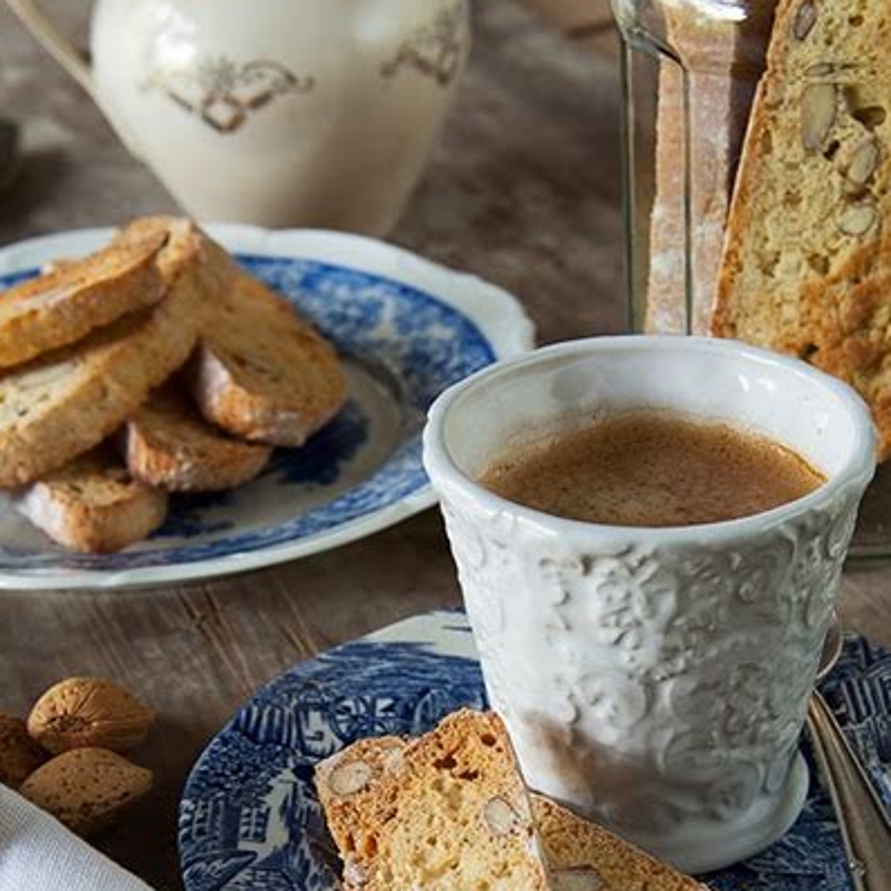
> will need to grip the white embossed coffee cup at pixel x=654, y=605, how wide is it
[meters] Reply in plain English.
Width-wise, the white embossed coffee cup at pixel x=654, y=605 comes in at 0.068 meters.
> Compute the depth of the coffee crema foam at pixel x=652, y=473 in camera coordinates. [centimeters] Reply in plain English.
Measured from the camera, the coffee crema foam at pixel x=652, y=473 is 61.4 centimeters away.
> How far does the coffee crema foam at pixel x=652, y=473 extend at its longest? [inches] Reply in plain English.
Measured along its longest side, the coffee crema foam at pixel x=652, y=473 is about 2.5 inches.
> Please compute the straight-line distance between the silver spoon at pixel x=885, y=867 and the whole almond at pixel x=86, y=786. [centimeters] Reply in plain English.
distance from the silver spoon at pixel x=885, y=867 to the whole almond at pixel x=86, y=786 is roughly 15.4 centimeters
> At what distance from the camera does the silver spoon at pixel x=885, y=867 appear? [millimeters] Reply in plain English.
The silver spoon at pixel x=885, y=867 is at a depth of 587 millimeters.
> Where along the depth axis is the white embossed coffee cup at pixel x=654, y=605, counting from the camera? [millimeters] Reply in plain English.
The white embossed coffee cup at pixel x=654, y=605 appears at a camera distance of 569 millimeters.
